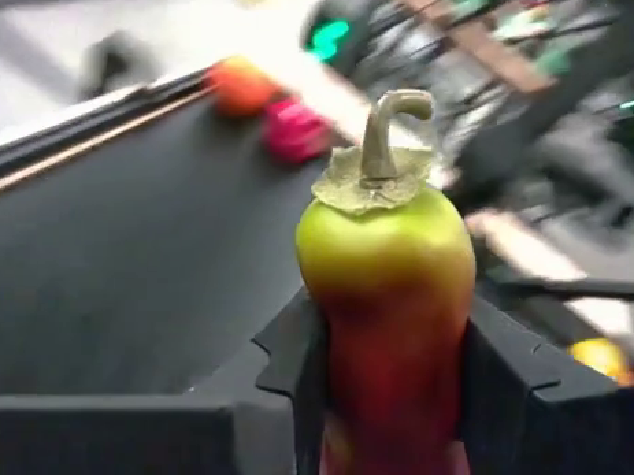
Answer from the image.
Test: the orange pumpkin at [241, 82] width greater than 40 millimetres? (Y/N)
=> Y
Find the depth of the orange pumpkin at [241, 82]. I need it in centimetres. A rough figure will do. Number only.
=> 56
